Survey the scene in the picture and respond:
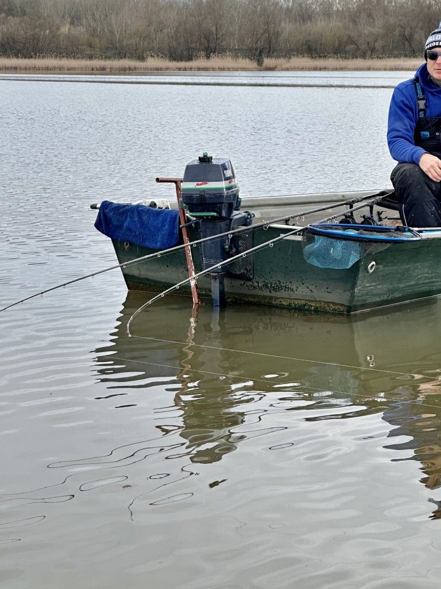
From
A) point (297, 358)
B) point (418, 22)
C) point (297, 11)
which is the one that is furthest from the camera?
point (297, 11)

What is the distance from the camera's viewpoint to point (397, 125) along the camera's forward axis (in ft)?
19.0

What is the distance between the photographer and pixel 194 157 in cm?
1591

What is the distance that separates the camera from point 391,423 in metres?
3.89

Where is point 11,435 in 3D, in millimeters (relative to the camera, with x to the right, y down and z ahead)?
(-852, 576, 3757)

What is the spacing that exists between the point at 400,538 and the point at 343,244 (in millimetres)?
2674

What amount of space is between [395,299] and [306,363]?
52.1 inches

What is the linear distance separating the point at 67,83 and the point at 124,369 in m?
41.5

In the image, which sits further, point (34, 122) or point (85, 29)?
point (85, 29)

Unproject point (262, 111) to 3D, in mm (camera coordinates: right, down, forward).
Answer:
(1239, -5341, 26712)

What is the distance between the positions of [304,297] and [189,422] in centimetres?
201

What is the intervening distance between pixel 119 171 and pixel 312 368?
29.7 ft

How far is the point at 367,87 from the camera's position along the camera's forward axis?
38359 mm

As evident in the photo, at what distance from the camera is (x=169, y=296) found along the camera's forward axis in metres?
6.42

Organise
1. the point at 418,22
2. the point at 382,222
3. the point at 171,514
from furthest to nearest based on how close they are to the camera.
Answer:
the point at 418,22, the point at 382,222, the point at 171,514

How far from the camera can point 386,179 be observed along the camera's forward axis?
12.9m

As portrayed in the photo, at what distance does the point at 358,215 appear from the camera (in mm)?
7098

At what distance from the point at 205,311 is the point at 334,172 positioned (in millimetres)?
7960

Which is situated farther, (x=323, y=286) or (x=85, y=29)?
(x=85, y=29)

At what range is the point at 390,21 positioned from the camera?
52438 millimetres

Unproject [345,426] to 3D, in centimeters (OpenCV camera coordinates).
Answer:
(53, 56, 386)

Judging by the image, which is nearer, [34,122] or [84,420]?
[84,420]

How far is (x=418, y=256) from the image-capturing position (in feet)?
18.8
